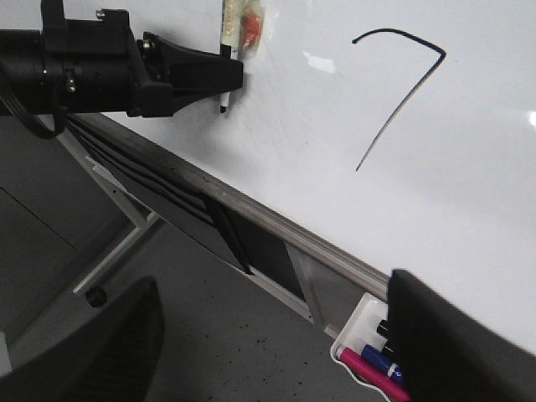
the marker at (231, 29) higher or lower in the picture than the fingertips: higher
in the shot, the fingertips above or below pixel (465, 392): above
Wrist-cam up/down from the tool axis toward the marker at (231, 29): up
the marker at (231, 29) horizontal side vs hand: left
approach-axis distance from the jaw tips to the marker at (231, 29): 24.5 cm
